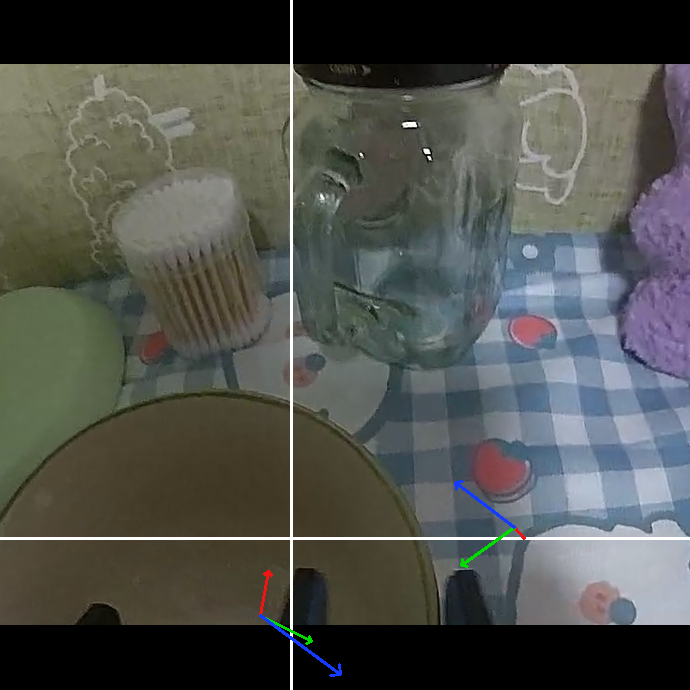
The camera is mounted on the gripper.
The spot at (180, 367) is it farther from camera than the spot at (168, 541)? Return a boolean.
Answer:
True
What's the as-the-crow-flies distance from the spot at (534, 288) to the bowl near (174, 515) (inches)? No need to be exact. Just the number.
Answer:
8
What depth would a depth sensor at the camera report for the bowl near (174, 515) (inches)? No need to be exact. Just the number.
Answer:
6
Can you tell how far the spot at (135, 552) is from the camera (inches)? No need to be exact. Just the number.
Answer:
6
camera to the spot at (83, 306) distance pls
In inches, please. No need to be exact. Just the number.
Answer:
11
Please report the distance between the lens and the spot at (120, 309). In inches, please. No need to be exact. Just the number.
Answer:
11
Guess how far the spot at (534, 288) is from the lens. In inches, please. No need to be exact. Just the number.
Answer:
10
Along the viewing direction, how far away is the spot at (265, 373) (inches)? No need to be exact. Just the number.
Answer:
10
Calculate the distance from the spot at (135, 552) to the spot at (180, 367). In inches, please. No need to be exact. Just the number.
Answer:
5
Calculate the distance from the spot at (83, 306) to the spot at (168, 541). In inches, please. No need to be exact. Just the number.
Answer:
7
